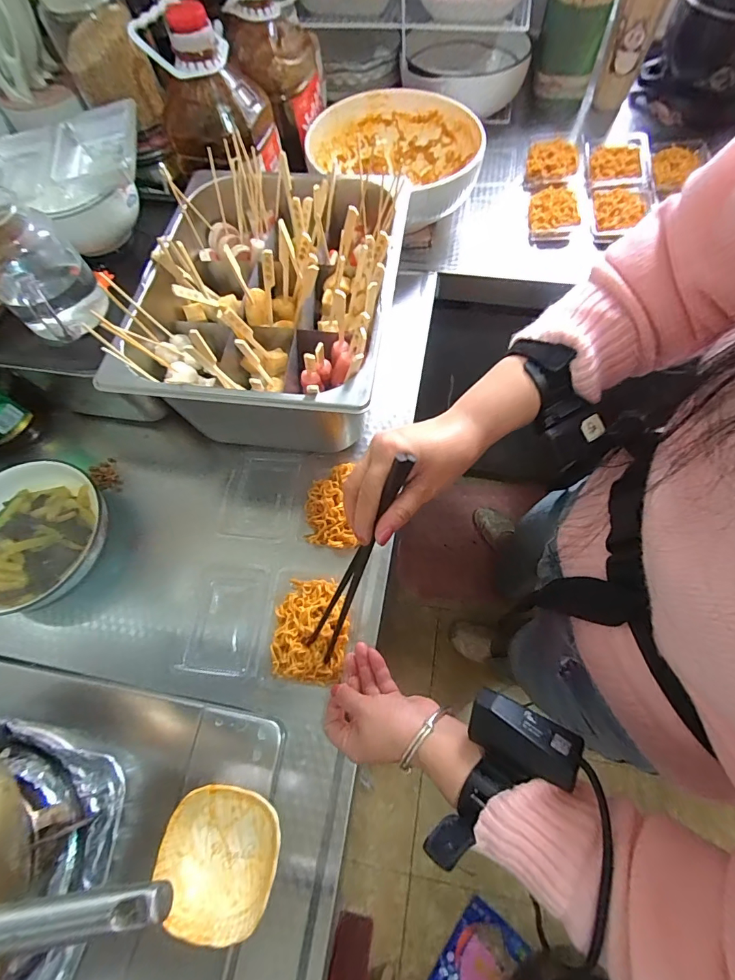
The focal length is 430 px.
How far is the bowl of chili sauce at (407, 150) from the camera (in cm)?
64.0
